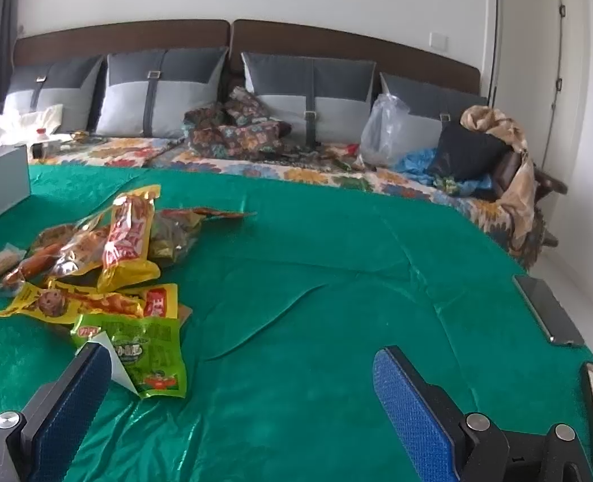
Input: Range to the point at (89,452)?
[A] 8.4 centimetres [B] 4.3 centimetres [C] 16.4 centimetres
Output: [C]
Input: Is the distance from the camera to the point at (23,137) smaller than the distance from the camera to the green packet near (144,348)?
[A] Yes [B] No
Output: [B]
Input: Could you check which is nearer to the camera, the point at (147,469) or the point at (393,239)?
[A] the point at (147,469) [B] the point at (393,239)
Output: [A]
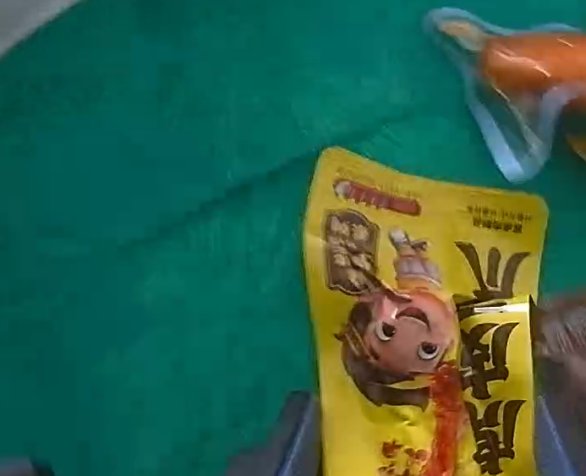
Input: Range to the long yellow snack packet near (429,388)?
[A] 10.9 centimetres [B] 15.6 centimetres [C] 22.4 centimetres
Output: [A]
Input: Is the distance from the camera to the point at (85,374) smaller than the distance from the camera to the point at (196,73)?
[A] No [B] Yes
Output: [B]
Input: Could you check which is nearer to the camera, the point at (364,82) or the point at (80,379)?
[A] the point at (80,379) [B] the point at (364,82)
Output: [A]
